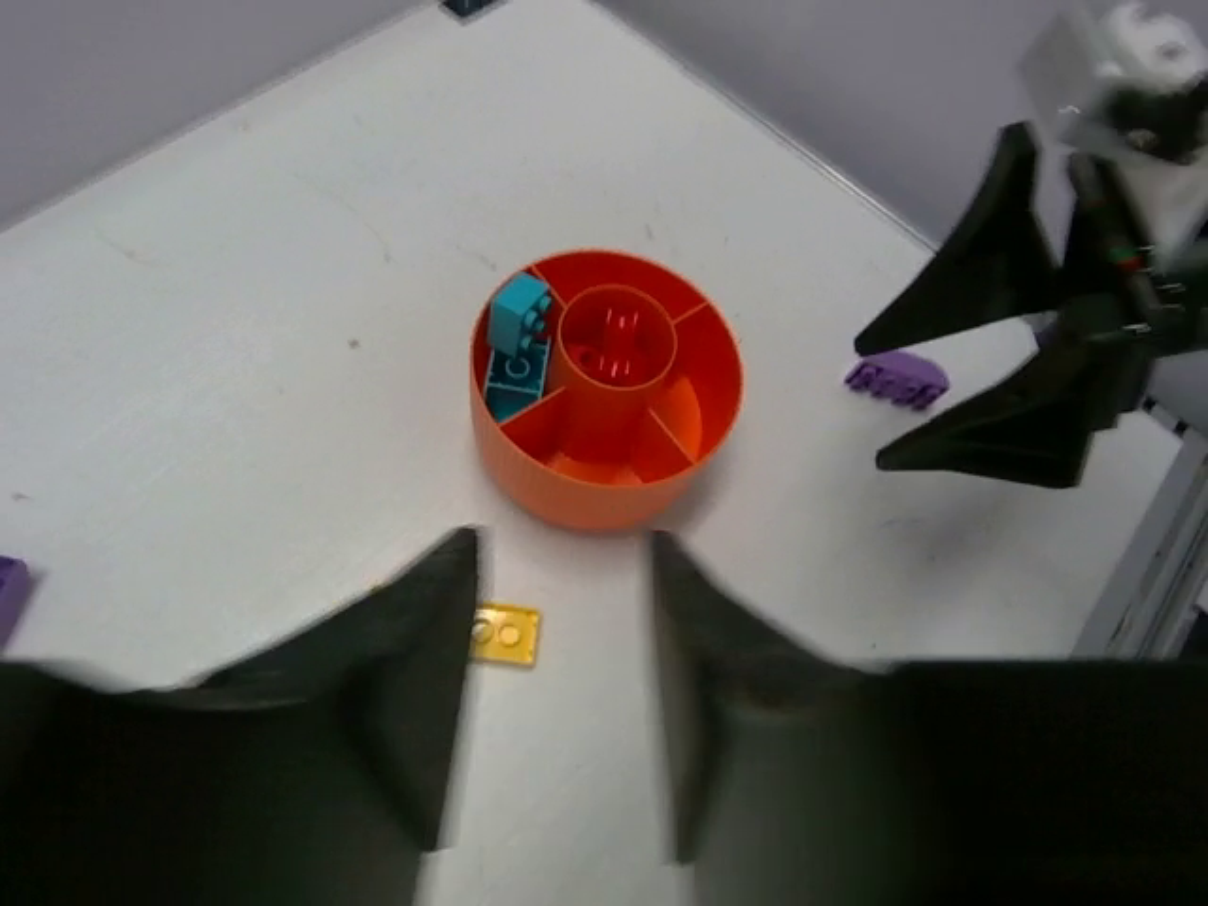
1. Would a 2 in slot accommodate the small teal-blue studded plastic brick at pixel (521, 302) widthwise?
yes
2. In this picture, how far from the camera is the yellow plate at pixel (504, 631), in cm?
roughly 42.0 cm
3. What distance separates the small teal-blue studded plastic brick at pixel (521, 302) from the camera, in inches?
roughly 15.7 in
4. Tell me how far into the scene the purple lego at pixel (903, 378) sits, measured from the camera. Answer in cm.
roughly 51.0 cm
